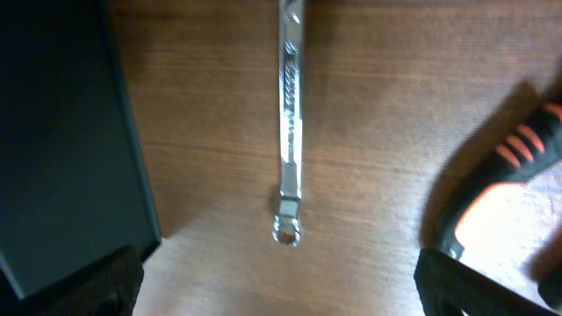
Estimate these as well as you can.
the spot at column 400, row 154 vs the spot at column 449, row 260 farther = spot at column 400, row 154
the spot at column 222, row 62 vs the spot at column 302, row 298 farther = spot at column 302, row 298
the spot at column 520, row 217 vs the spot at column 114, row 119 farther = spot at column 114, row 119
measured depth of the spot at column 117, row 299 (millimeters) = 83
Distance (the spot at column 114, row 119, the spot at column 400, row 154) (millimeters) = 151
